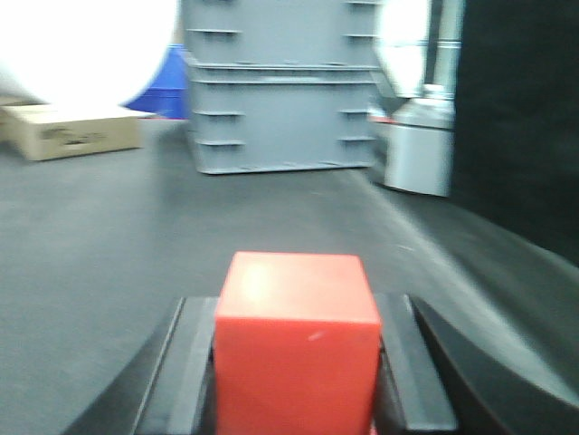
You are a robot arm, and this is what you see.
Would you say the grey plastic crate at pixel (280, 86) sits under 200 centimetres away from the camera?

Yes.

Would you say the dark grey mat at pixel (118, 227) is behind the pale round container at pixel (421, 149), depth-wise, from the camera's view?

No.

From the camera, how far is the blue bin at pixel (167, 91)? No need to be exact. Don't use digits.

One hundred sixty-six centimetres.

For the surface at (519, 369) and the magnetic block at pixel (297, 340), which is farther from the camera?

The surface at (519, 369).

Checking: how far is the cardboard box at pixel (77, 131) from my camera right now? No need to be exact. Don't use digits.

One hundred five centimetres.

